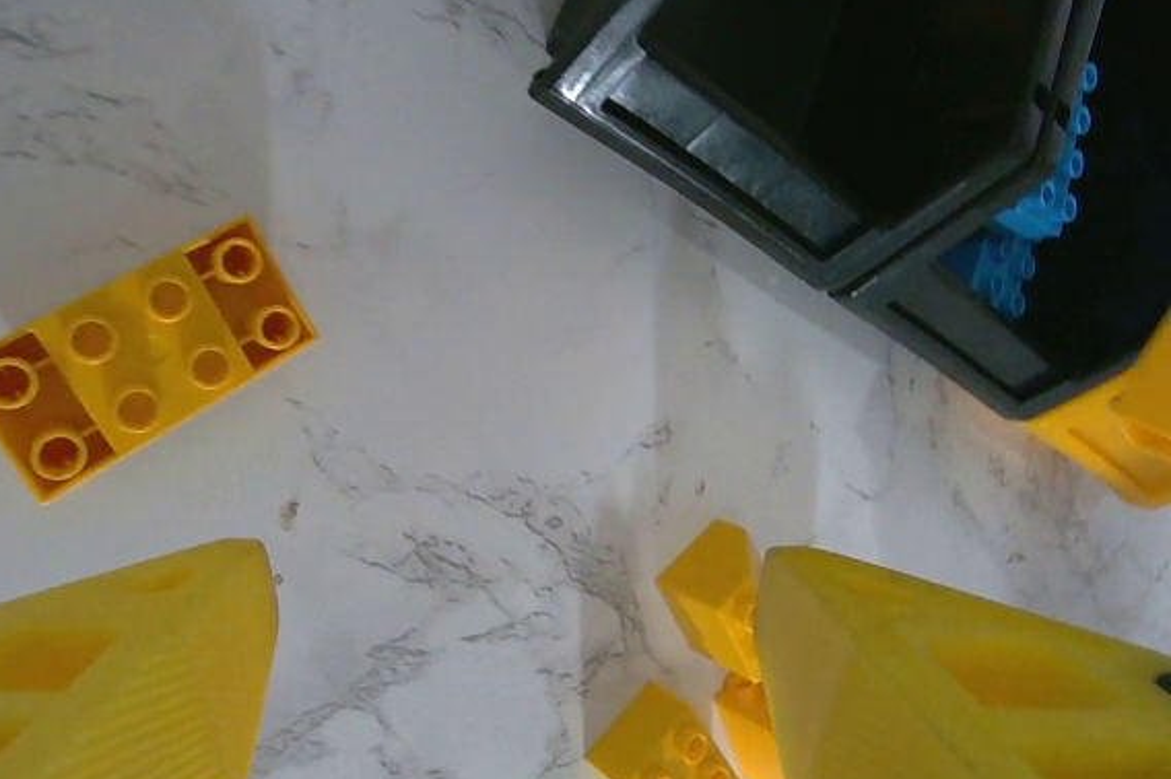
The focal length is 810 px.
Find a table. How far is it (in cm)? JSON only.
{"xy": [367, 91], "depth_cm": 20.3}
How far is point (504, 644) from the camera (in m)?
0.230
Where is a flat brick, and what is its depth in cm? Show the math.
Location: (135, 384)
Edges: (96, 289), (174, 425)
Span in pixels = sqrt((174 - 96)^2 + (425 - 289)^2) = 157 px
True span ≈ 3.1 cm
Distance = focal length * true span / span in pixels = 810 * 3.1 / 157 = 16.0 cm
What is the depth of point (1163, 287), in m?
0.276
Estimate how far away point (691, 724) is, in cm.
24.2
